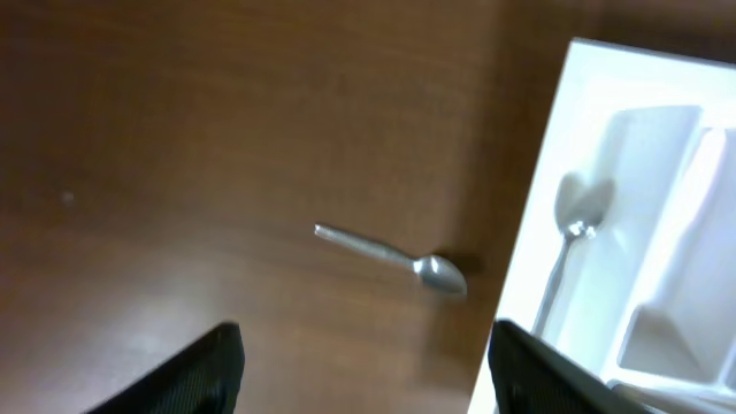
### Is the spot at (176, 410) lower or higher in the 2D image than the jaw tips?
Lower.

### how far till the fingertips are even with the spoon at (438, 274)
18.9 centimeters.

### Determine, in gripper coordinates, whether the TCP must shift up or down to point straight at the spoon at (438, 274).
Down.

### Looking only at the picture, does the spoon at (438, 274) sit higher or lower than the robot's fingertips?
Higher.

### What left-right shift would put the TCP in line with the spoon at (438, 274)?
5.9 centimeters right.

